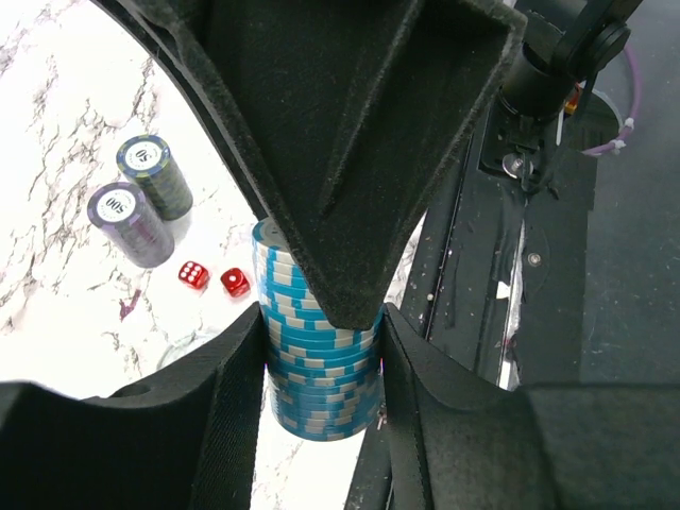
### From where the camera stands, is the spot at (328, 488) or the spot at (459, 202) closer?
The spot at (328, 488)

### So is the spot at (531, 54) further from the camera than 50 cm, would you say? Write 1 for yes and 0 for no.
0

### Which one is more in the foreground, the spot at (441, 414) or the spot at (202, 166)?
The spot at (441, 414)

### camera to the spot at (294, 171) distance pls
8.6 cm

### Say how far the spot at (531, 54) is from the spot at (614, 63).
19.8 cm

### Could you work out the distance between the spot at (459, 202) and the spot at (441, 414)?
35.3 cm

